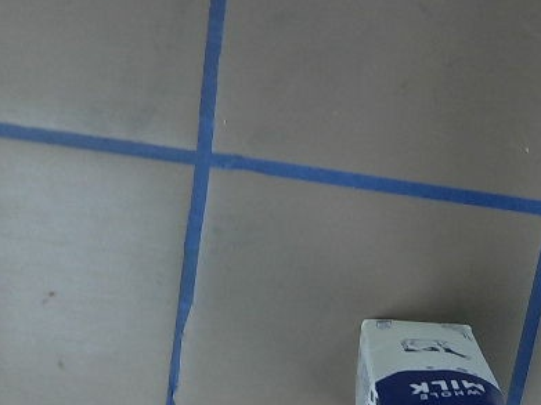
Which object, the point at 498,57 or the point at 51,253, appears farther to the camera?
the point at 51,253

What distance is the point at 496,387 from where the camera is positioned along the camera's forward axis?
1.061 feet

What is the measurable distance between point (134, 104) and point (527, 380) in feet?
1.074

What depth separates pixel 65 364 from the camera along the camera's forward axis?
469 mm

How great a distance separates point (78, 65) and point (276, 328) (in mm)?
218

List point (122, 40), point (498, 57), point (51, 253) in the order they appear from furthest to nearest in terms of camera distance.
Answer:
point (51, 253), point (122, 40), point (498, 57)

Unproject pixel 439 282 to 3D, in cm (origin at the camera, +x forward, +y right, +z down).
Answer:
(42.8, 11.5, 5.5)

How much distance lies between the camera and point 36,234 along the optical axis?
0.457 metres

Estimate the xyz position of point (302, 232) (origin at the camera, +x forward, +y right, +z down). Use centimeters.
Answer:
(43.4, 2.2, 2.1)

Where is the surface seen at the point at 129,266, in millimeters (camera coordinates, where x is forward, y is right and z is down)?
(452, -96, 44)

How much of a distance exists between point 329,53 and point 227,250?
148 millimetres

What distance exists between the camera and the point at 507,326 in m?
0.428

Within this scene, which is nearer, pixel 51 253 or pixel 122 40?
pixel 122 40

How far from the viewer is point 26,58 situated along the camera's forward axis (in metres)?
0.438

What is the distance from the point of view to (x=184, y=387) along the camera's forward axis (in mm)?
462

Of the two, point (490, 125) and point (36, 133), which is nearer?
point (490, 125)

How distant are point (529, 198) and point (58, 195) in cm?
31.5

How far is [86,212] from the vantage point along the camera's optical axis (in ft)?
1.476

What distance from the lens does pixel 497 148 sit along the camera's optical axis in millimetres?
410

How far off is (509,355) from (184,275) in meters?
0.232

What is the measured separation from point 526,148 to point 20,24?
33.6 cm

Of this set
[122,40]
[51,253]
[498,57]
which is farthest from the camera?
[51,253]

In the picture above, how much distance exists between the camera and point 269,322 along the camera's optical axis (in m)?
0.447
